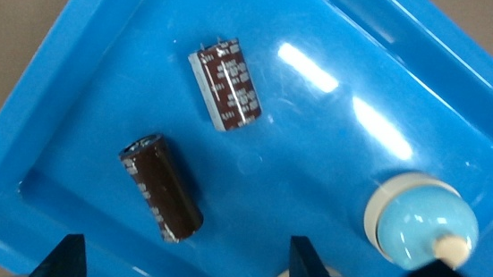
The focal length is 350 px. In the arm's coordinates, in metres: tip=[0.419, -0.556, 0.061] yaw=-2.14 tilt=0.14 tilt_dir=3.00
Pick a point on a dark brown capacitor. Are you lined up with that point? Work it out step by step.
Dark brown capacitor: at (161, 187)
Spot straight below the gripper: (187, 215)
Gap right in the image ≈ -0.015 m
Gap up in the image ≈ 0.019 m
Image right, in the arm's axes = (cos(yaw), sin(yaw)) = (cos(-2.14), sin(-2.14)) = (-0.539, -0.842)
Image up, in the arm's axes = (-sin(yaw), cos(yaw)) = (0.842, -0.539)
Move = gap right × image right + gap up × image up = -0.015 × (-0.539, -0.842) + 0.019 × (0.842, -0.539) = (0.024, 0.002) m
New position = tip + move = (0.419, -0.556) + (0.024, 0.002) = (0.443, -0.554) m
Length of the move = √(0.024² + 0.002²) = 0.024 m
Lined up (within 0.02 m)? 0.024 ≥ 0.02, so no
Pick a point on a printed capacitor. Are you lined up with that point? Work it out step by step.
Printed capacitor: at (225, 83)
Spot straight below the gripper: (187, 215)
Gap right in the image ≈ 0.023 m
Gap up in the image ≈ 0.077 m
Image right, in the arm's axes = (cos(yaw), sin(yaw)) = (cos(-2.14), sin(-2.14)) = (-0.539, -0.842)
Image up, in the arm's axes = (-sin(yaw), cos(yaw)) = (0.842, -0.539)
Move = gap right × image right + gap up × image up = 0.023 × (-0.539, -0.842) + 0.077 × (0.842, -0.539) = (0.052, -0.061) m
New position = tip + move = (0.419, -0.556) + (0.052, -0.061) = (0.471, -0.617) m
Length of the move = √(0.052² + (-0.061)²) = 0.080 m
Lined up (within 0.02 m)? 0.080 ≥ 0.02, so no
